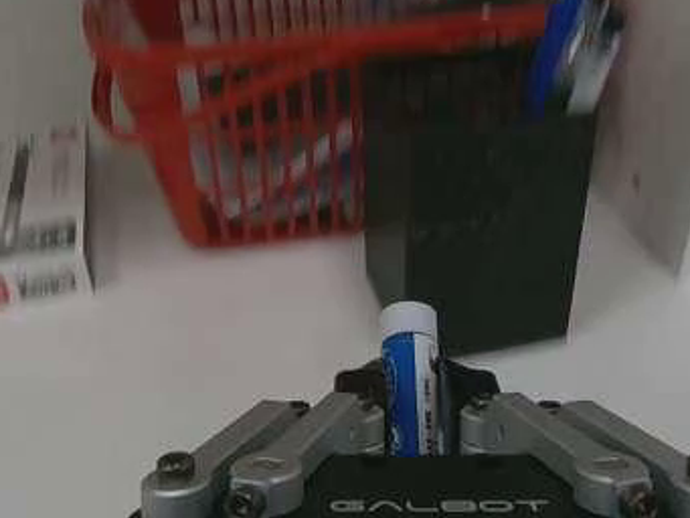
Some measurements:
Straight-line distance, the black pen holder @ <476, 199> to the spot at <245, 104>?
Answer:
11.8 cm.
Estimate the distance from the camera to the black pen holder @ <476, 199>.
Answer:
28.2 cm.
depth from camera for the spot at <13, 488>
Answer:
28.7 cm.
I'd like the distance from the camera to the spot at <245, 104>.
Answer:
34.3 cm.
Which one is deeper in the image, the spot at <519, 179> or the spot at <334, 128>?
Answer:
The spot at <334, 128>.
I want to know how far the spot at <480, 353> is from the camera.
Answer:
32.9 cm.
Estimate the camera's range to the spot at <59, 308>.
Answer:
36.9 cm.
